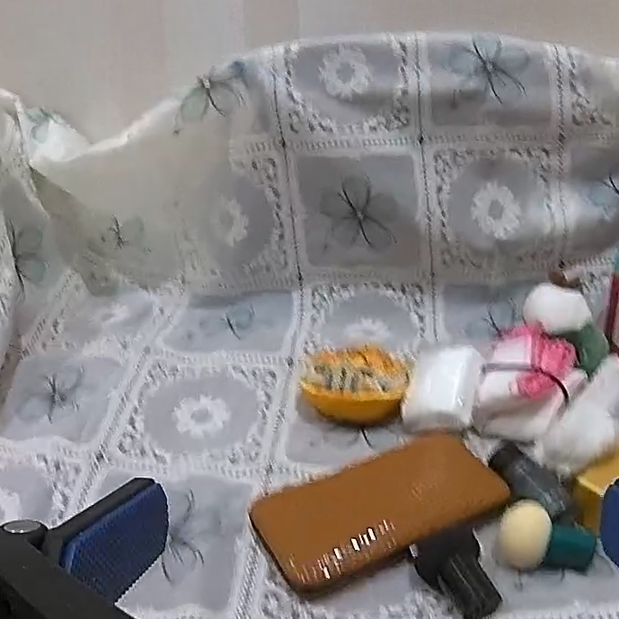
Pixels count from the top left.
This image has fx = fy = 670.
(1) Would a person carrying the brown wallet over to the white plush toy have to move it toward the right or the left side of the photo?
Solution: right
(2) To put the black roller at the orange pouch, which way in the frame must it move? Answer with up or down.
Solution: up
(3) Given that the brown wallet won't move, must the dark tube go left or right to reach it?
Solution: left
(4) Is a finger opening of 4 centimetres wide enough for the orange pouch? (yes/no)
Solution: no
(5) When the orange pouch is moved to the dark tube, does it go right or left in the photo?
Solution: right
